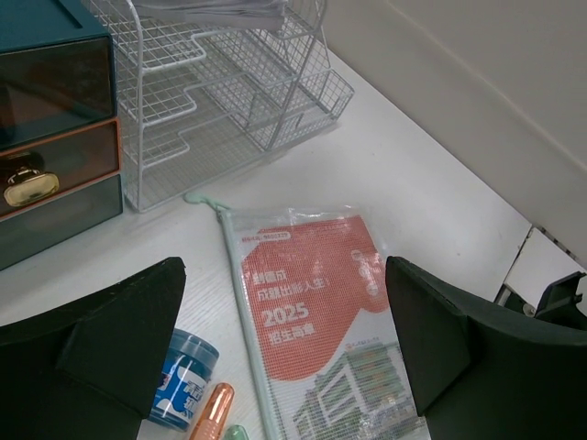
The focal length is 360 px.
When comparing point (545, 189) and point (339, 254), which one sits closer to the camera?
point (339, 254)

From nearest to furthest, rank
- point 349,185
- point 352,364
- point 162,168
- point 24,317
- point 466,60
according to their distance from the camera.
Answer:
point 24,317, point 352,364, point 162,168, point 349,185, point 466,60

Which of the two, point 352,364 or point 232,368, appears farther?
point 352,364

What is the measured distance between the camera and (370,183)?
61.0 centimetres

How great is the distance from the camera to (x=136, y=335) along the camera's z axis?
10.5 cm

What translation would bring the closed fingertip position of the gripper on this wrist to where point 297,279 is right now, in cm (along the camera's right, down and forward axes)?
(0.8, 5.4, 31.3)

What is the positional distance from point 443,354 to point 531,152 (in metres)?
0.70

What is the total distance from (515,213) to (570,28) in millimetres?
322

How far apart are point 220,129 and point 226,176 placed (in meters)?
0.09

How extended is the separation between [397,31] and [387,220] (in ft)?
1.29

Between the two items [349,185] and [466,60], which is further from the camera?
[466,60]

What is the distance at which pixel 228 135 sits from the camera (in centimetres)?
56.2

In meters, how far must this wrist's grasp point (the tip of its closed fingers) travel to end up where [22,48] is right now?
0.21

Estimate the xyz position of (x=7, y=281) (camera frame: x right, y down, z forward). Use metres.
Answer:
(-0.285, 0.056, 0.351)

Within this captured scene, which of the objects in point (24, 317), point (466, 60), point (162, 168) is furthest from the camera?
point (466, 60)

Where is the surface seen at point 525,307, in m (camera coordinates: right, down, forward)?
(0.364, 0.132, 0.565)

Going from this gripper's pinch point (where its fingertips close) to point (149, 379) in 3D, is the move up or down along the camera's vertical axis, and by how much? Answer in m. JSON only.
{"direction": "down", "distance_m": 0.033}

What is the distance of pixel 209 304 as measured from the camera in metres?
0.41

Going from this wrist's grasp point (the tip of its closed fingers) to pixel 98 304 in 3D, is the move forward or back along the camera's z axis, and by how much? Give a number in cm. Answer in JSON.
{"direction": "back", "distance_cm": 5.7}

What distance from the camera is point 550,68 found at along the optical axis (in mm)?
570

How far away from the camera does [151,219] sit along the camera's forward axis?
1.448 ft

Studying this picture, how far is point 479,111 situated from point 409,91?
0.473 feet

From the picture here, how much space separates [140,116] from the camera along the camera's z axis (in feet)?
1.04

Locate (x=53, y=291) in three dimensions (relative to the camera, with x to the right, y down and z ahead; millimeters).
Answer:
(-246, 68, 361)

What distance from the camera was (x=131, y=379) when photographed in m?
0.10

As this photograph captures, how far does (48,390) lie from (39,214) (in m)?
0.33

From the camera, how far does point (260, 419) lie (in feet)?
1.19
